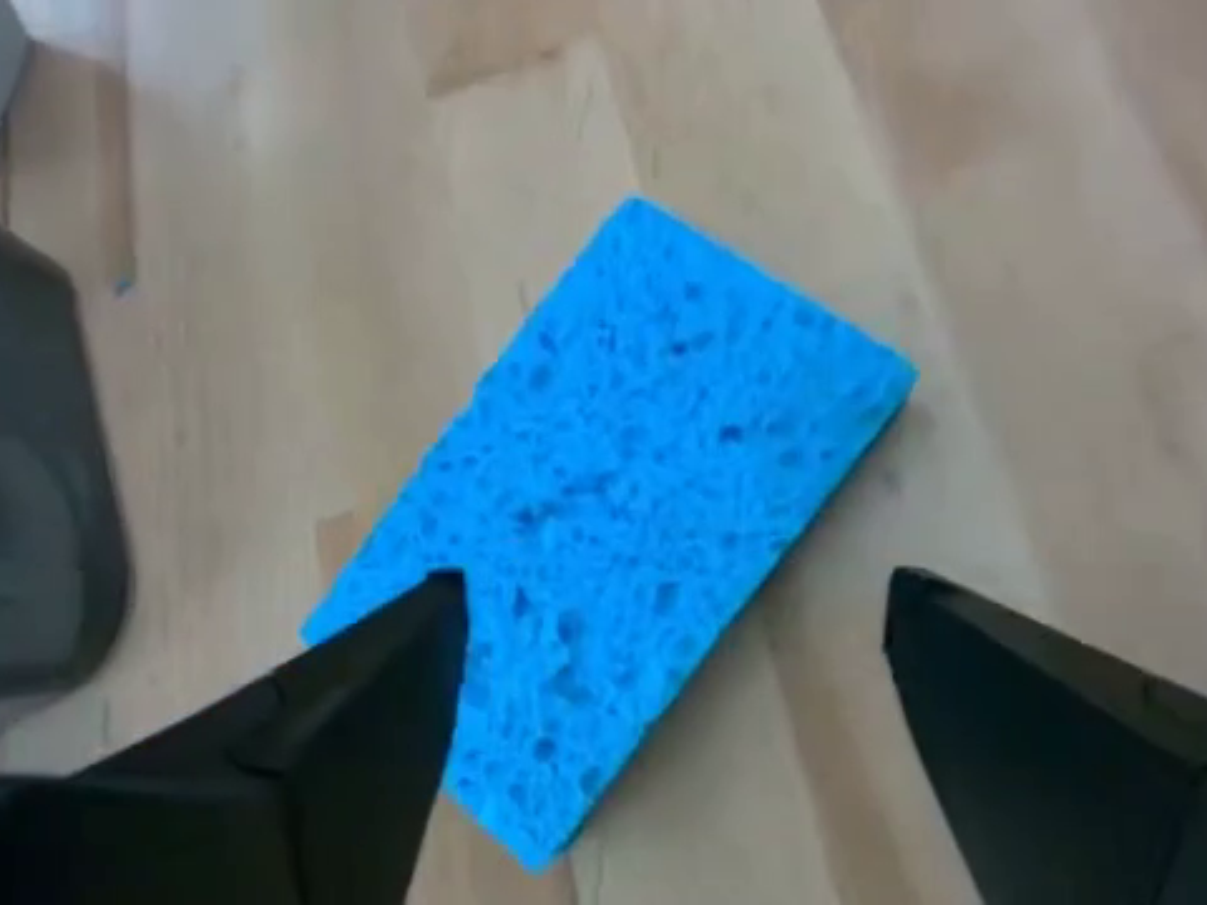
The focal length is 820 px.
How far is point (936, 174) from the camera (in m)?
0.152
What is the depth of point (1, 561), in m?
0.161
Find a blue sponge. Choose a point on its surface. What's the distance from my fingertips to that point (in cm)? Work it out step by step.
Where the fingertips would meet: pixel (681, 604), depth ≈ 11.0 cm
Blue sponge: pixel (685, 403), depth ≈ 13.7 cm
Forward = object depth − fingertip depth = 13.7 − 11.0 = 2.7 cm
Right of the fingertips ≈ 0.3 cm
Down from the fingertips ≈ -2.9 cm
Straight-line distance = √(forward² + right² + down²) = √(2.7² + 0.3² + (-2.9)²) = 4.0 cm
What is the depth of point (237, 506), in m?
0.181
